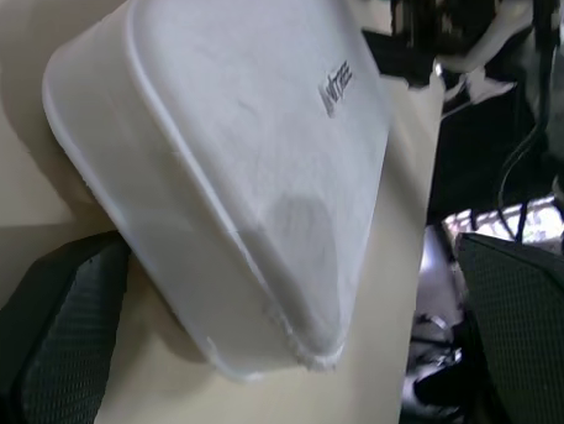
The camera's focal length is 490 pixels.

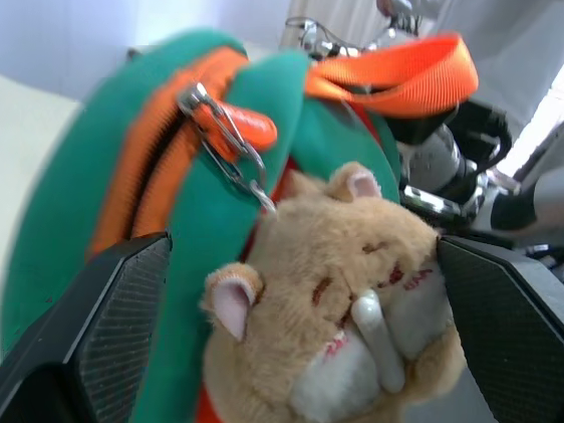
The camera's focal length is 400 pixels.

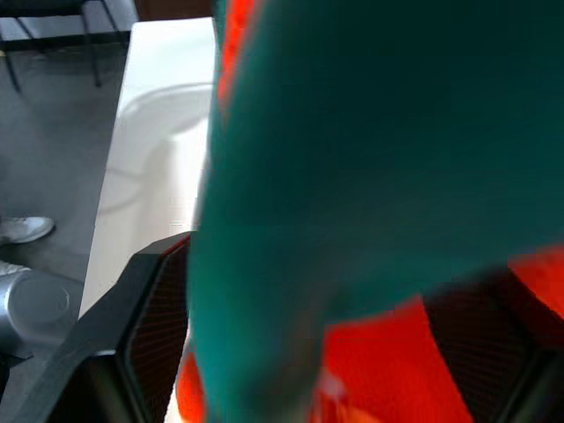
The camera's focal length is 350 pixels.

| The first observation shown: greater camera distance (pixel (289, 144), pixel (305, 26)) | Pixel (305, 26). |
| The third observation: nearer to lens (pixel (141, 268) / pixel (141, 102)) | Pixel (141, 268). |
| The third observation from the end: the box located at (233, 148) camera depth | 8.4 centimetres. |
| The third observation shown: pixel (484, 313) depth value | 7.0 centimetres. |
